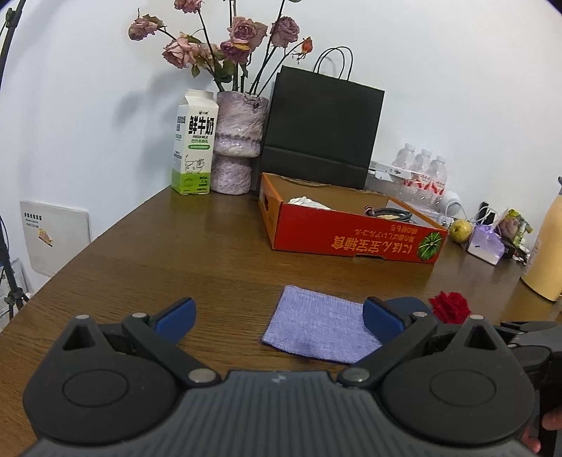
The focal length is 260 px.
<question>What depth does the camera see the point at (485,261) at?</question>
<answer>21 in</answer>
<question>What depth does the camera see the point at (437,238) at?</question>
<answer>16 in</answer>
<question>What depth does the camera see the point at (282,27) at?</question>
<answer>16 in</answer>
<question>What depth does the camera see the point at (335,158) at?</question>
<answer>23 in</answer>
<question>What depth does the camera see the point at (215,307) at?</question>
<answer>9 in</answer>
